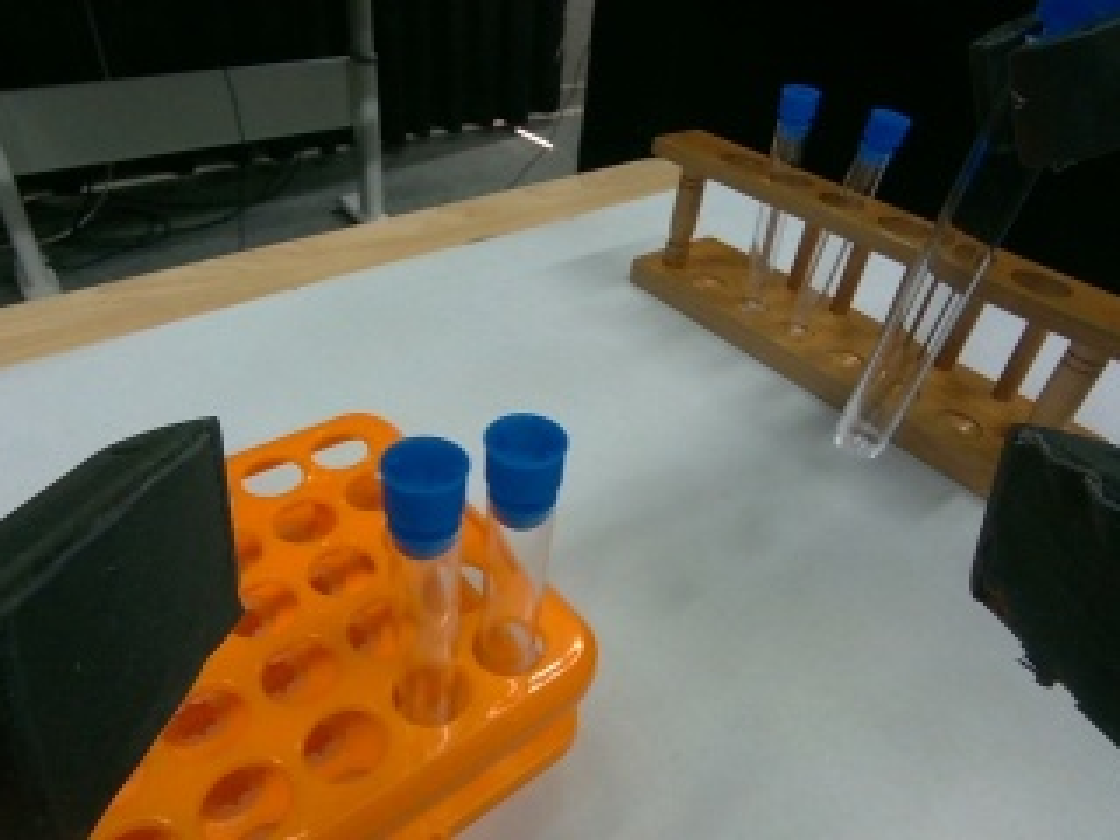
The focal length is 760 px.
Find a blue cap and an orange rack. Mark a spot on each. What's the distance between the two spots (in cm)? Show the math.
Blue cap: pixel (425, 463), depth ≈ 13.9 cm
Orange rack: pixel (288, 757), depth ≈ 16.3 cm
Difference across the image ≈ 7.3 cm
Depth difference = 16.3 - 13.9 = 2.4 cm
Straight-line distance = √(difference across the image² + depth difference²) = √(7.3² + 2.4²) = 7.7 cm
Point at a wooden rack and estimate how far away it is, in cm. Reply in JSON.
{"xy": [971, 407], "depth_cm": 34.7}
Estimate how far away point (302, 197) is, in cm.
201.9
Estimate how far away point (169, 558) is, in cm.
7.3
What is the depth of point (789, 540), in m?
0.29
